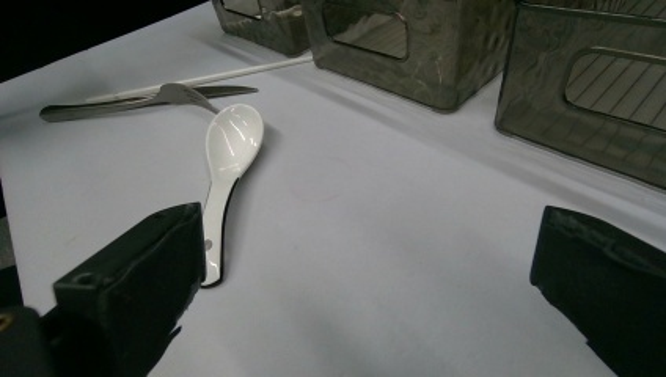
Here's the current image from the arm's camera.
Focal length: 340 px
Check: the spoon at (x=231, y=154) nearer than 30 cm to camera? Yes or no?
Yes.
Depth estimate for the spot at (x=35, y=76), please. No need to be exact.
44 cm.
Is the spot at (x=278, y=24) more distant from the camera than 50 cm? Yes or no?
No.
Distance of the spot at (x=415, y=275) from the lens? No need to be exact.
16 cm.
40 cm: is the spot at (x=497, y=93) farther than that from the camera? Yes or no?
No.
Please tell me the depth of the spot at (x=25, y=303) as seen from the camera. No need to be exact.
19 cm.
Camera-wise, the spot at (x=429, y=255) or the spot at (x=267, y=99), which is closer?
The spot at (x=429, y=255).
